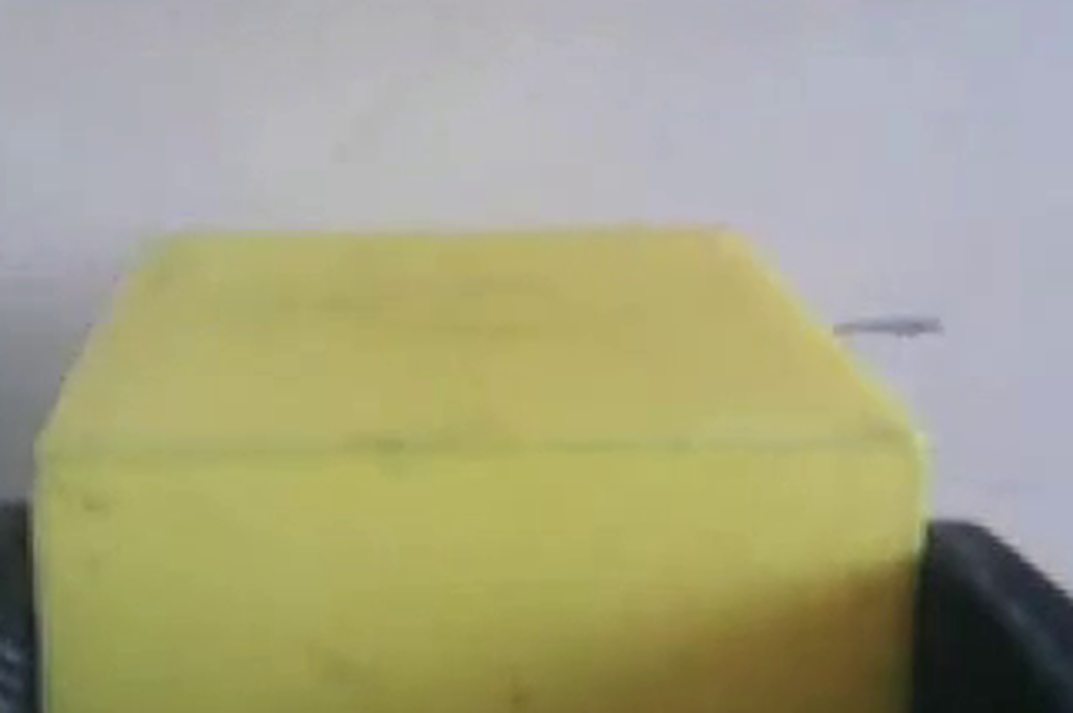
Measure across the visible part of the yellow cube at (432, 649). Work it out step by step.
Physical size ≈ 5.7 cm
Edges: (44, 649), (908, 649)
Size in pixels = 908 - 44 = 864 px
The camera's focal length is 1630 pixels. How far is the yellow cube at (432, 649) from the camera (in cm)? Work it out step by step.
Depth = focal length * physical size / size in pixels = 1630 * 5.7 / 864 = 10.8 cm
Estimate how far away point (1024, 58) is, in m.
0.199
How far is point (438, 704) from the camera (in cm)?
11.0
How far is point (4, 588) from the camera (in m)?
0.102
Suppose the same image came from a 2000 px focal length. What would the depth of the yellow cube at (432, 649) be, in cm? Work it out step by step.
Depth = focal length * physical size / size in pixels = 2000 * 5.7 / 864 = 13.2 cm
